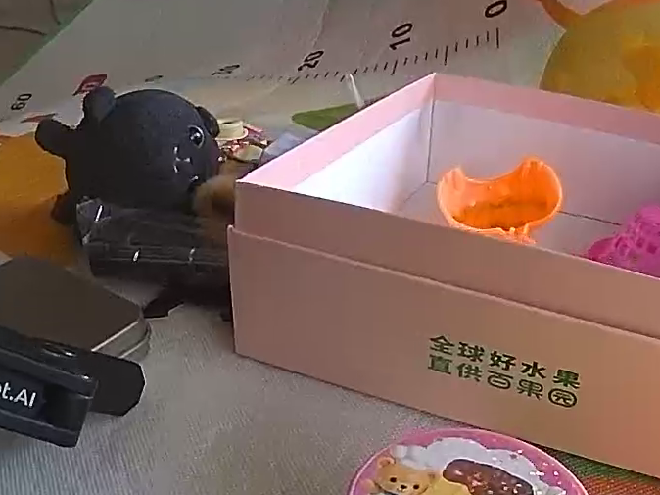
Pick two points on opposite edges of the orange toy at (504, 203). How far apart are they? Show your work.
Real size ≈ 6.0 cm
Edge pixels: (441, 214), (562, 195)
Size in pixels = √((562 − 441)² + (214 − 195)²) = 122 px
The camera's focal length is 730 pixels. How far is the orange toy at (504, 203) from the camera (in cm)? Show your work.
Distance from the camera = focal length × real size / size in pixels = 730 × 6.0 / 122 = 35.9 cm
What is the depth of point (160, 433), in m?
0.229
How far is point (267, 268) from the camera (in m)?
0.240
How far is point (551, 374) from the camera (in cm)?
22.1
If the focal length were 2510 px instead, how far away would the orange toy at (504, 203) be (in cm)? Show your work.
Distance from the camera = focal length × real size / size in pixels = 2510 × 6.0 / 122 = 123.4 cm
